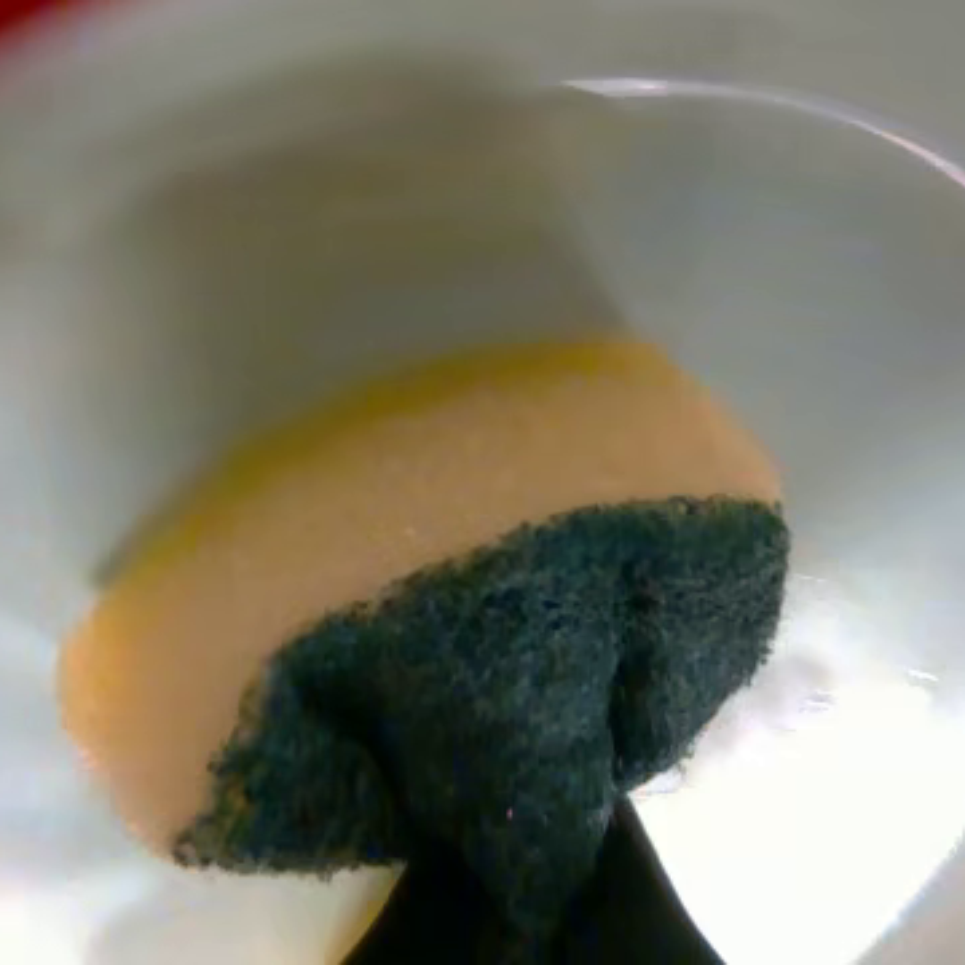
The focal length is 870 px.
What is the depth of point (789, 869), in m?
0.133
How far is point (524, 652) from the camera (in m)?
0.074
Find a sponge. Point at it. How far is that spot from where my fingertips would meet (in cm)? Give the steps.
Where the fingertips would meet: pixel (532, 792), depth: about 9.5 cm
Sponge: pixel (435, 628), depth: about 7.3 cm
Forward = object depth - fingertip depth = 7.3 - 9.5 = -2.2 cm
Right of the fingertips: about -0.8 cm
Down from the fingertips: about -2.2 cm
Straight-line distance = sqrt(forward^2 + right^2 + down^2) = sqrt((-2.2)^2 + (-0.8)^2 + (-2.2)^2) = 3.2 cm
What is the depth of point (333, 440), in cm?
7.9
